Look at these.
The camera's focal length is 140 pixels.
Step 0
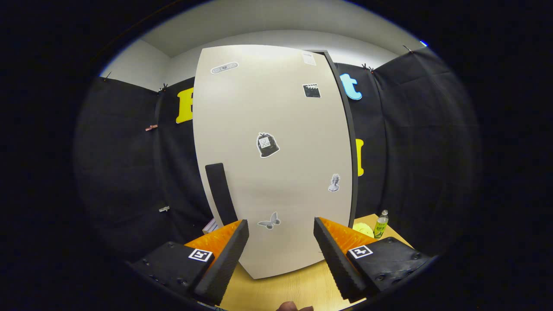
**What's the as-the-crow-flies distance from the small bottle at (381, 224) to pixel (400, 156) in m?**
0.690 m

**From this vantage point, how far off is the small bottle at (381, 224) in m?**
0.595 m

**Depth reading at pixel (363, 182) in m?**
1.037 m

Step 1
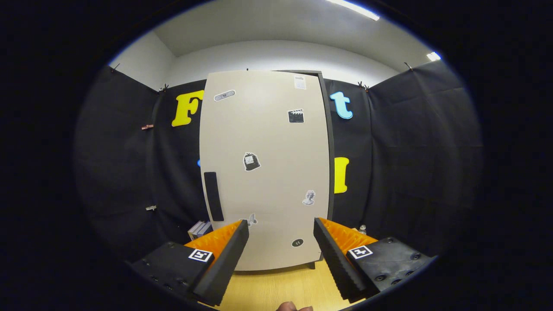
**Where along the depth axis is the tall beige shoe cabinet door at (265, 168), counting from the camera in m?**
0.326 m

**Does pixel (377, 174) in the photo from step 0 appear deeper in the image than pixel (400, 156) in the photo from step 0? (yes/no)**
yes

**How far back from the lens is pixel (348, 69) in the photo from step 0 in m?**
0.934 m

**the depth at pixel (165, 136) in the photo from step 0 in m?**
0.792 m

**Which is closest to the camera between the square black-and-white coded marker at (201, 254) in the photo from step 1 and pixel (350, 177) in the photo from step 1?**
the square black-and-white coded marker at (201, 254) in the photo from step 1

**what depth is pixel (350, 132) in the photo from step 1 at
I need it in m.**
1.103 m

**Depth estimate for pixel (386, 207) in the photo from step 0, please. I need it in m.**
0.973 m

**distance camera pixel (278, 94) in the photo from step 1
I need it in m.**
0.325 m

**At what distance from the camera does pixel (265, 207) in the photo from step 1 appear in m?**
0.327 m

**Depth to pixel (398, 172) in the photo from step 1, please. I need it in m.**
0.843 m

